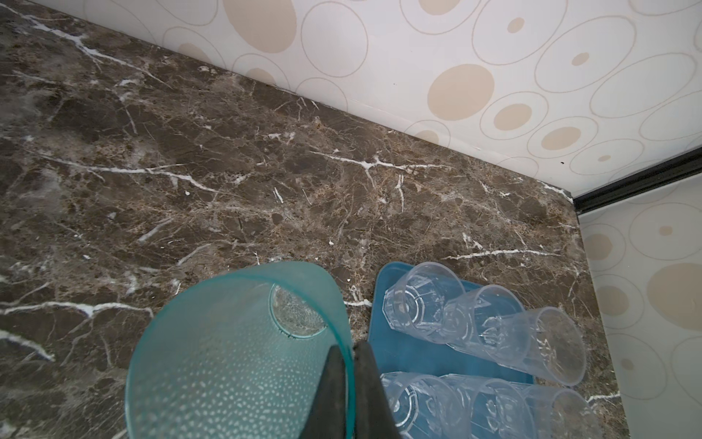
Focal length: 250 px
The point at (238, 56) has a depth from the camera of forty-two centimetres.
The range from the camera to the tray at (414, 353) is thirty-four centimetres.
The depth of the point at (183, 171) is thirty-four centimetres.
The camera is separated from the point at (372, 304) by thirty-five centimetres.
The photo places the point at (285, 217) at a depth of thirty-six centimetres.
